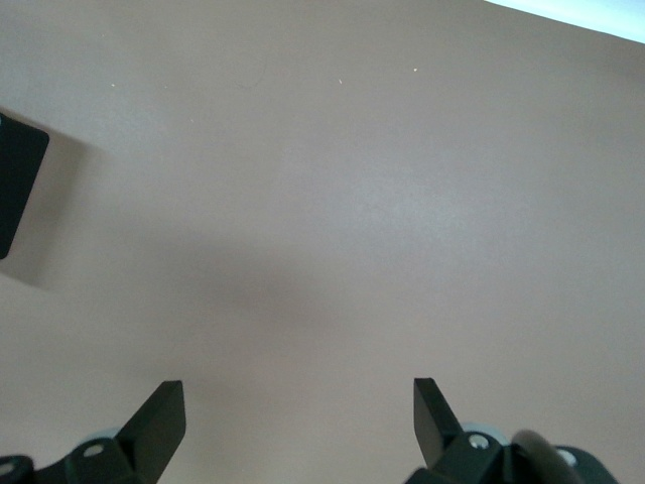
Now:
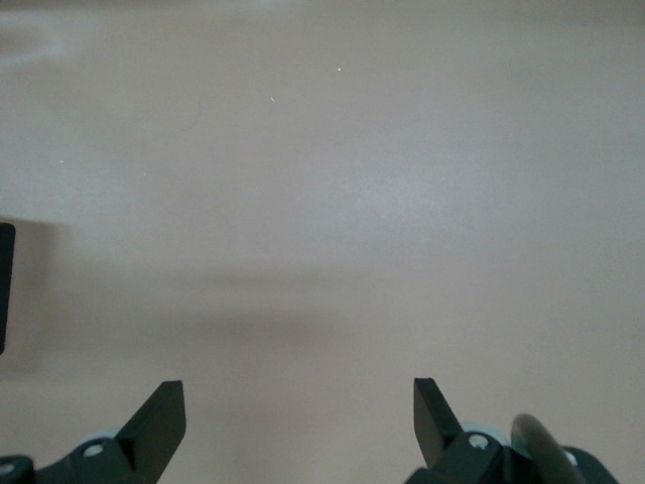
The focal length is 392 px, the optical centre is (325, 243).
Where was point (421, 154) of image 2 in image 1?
[472, 177]
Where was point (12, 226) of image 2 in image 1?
[47, 135]
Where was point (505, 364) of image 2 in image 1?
[495, 406]
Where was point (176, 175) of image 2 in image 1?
[224, 130]
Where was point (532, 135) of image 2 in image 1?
[587, 189]
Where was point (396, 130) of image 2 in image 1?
[454, 146]
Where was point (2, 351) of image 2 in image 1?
[5, 256]
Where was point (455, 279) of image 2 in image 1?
[470, 310]
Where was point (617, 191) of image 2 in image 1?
out of view
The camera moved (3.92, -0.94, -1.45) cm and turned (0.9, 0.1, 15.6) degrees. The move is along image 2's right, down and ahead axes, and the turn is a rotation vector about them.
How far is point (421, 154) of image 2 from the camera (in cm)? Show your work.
Same point in image 1: (472, 177)
Lens distortion: small
Without the rotation = (472, 177) rotated by (-0.9, -0.1, -15.6) degrees = (449, 146)
Shift in x = 449 − 421 = 28 px
Pixels from centre = 449 − 325 = 124 px
Depth = (focal length × move right − pixels from centre × move ahead) ÷ shift = (392 × 3.92 − 124 × (-1.45)) ÷ 28 = (1536.64 − (-179.8)) ÷ 28 = 1716.44 ÷ 28 = 61.3 cm
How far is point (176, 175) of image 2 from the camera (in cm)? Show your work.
Same point in image 1: (224, 130)
Lens distortion: small
Without the rotation = (224, 130) rotated by (-0.9, -0.1, -15.6) degrees = (198, 168)
Shift in x = 198 − 176 = 22 px
Pixels from centre = 198 − 325 = -127 px
Depth = (focal length × move right − pixels from centre × move ahead) ÷ shift = (392 × 3.92 − (-127) × (-1.45)) ÷ 22 = (1536.64 − 184.15) ÷ 22 = 1352.49 ÷ 22 = 61.5 cm
